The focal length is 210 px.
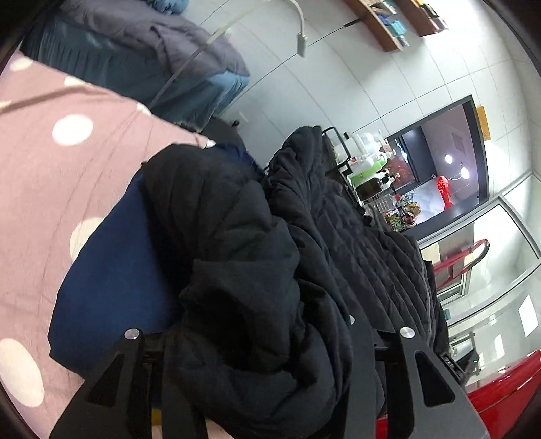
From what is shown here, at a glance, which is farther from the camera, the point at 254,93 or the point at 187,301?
the point at 254,93

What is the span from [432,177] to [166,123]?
4.94 m

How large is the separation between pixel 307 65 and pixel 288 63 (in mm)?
112

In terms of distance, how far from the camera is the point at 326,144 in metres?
0.97

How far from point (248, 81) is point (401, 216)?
3.95 meters

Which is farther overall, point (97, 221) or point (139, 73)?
point (139, 73)

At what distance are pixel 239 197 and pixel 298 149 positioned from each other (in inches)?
3.90

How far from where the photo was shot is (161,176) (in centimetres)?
12.1

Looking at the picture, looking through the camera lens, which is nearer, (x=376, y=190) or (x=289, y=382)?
(x=289, y=382)

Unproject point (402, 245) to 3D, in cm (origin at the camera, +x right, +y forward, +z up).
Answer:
(17.3, 23.2, -2.4)

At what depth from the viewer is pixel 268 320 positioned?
0.205 ft

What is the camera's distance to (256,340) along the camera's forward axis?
6.1cm

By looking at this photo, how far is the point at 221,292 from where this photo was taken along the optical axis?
6.6 centimetres

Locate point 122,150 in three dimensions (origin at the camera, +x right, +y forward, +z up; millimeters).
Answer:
(-229, 245, 118)

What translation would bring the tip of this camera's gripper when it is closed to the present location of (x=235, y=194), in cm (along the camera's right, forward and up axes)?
(-1.8, -2.6, 5.2)

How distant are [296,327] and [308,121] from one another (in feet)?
4.33

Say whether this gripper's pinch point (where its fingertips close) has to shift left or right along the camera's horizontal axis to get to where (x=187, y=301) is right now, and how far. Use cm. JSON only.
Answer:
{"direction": "left", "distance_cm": 3.2}

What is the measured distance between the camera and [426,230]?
145.5cm

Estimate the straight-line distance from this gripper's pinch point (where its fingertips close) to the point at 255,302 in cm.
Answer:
6.7

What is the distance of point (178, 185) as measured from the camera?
0.377 ft

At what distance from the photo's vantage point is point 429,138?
289.5cm

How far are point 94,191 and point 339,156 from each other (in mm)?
854

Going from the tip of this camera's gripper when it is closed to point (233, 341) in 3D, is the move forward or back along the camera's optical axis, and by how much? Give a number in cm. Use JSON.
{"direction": "back", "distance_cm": 6.2}

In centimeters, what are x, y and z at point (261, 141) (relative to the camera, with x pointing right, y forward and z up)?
(-5.8, 130.7, 57.1)

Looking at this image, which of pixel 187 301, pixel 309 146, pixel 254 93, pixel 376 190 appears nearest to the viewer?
pixel 187 301

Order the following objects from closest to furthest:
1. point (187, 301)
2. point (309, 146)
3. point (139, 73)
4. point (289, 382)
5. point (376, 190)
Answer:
point (289, 382) < point (187, 301) < point (309, 146) < point (139, 73) < point (376, 190)

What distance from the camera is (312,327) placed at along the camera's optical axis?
0.07m
